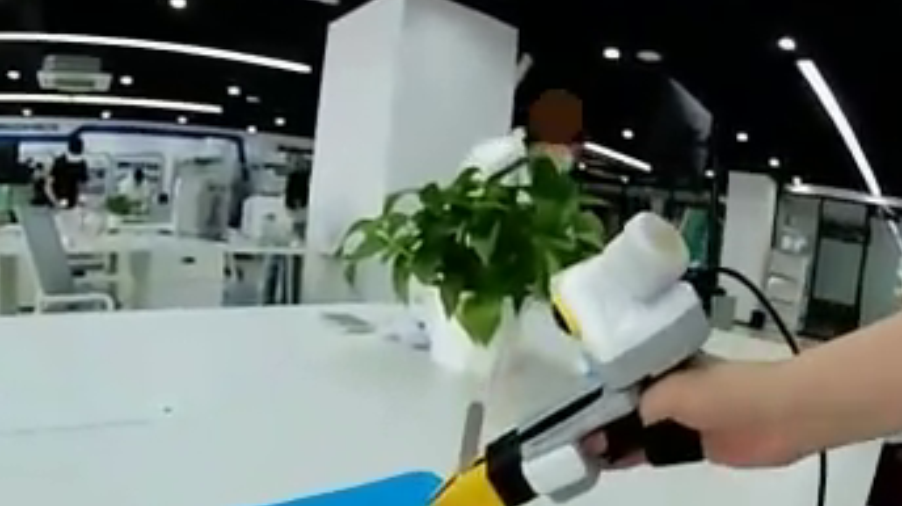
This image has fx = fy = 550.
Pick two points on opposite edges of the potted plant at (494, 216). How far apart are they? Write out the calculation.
True size ≈ 26.4 cm
Edge pixels: (427, 288), (549, 158)
Apparent size = √((549 − 427)² + (288 − 158)²) = 178 px
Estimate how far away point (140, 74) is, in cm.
463.6
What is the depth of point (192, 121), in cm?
508.9
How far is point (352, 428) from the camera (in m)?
0.58
